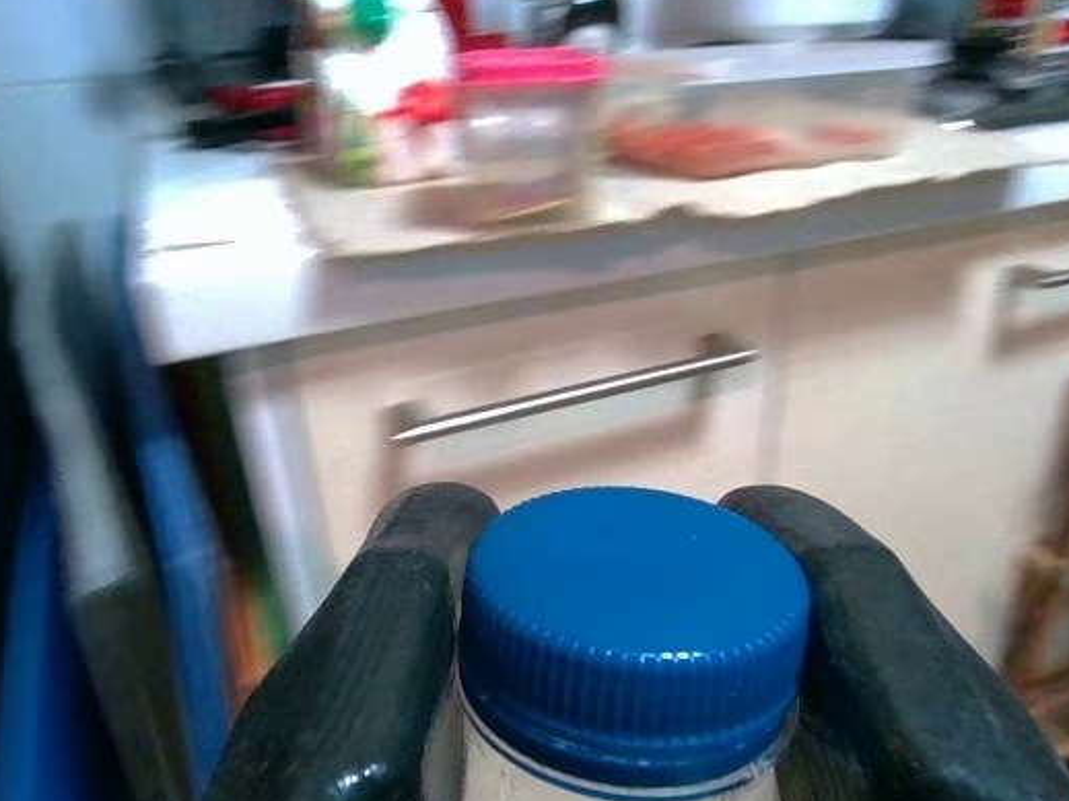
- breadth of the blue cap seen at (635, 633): 0.03 m
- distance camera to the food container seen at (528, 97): 0.33 m
